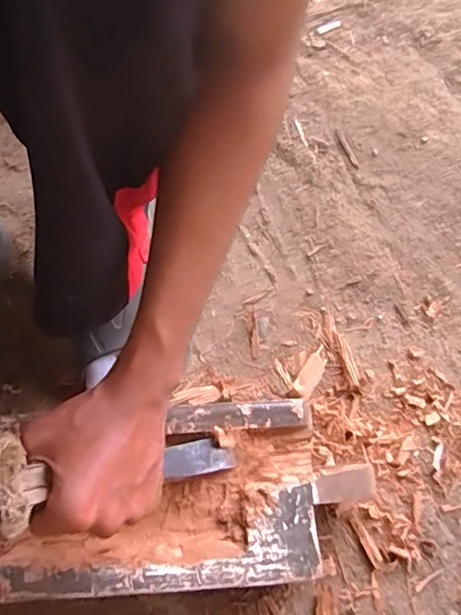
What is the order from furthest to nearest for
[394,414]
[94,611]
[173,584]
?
1. [394,414]
2. [94,611]
3. [173,584]

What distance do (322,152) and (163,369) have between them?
367mm

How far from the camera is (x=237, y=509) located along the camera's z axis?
460mm

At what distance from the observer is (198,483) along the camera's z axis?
47.4 centimetres

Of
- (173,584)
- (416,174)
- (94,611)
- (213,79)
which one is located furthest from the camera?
(416,174)

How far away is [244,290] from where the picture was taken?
0.568 metres

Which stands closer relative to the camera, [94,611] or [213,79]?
[213,79]

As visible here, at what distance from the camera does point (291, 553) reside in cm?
44.2

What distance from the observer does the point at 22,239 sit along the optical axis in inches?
23.09

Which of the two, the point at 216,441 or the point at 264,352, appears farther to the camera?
the point at 264,352

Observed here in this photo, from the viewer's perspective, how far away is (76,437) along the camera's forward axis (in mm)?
372

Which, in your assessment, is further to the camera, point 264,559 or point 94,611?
point 94,611

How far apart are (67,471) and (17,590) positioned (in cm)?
13.7

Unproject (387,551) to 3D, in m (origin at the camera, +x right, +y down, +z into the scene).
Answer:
(0.135, 0.209, 0.504)

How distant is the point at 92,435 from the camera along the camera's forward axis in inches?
14.65

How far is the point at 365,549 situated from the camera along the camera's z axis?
0.505 metres

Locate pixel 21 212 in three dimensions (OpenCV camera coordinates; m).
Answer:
(-0.245, -0.112, 0.595)

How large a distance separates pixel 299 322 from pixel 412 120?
290 millimetres

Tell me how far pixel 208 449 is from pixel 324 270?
0.759 ft

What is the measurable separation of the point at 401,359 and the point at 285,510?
200 millimetres

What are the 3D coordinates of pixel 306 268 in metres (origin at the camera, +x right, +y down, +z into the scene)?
(0.082, -0.045, 0.581)

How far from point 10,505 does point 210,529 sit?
0.182 m

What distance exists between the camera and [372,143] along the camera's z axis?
621 millimetres
